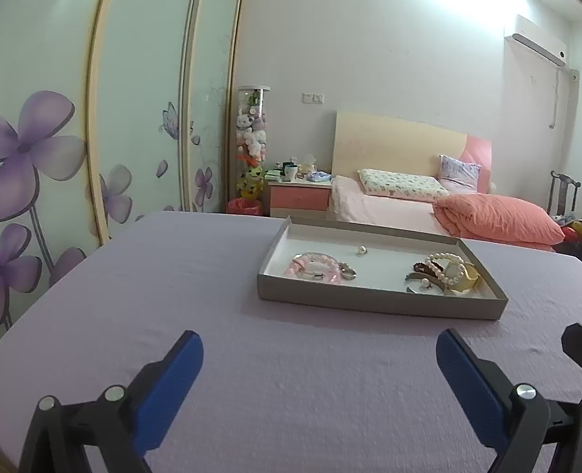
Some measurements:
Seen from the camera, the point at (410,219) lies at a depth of 154 cm.
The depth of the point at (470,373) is 6 cm.
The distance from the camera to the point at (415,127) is 209 cm.
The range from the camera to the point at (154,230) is 51 cm.
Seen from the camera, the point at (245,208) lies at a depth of 208 cm.
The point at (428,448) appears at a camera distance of 16 cm.
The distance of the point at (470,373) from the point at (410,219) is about 161 cm.
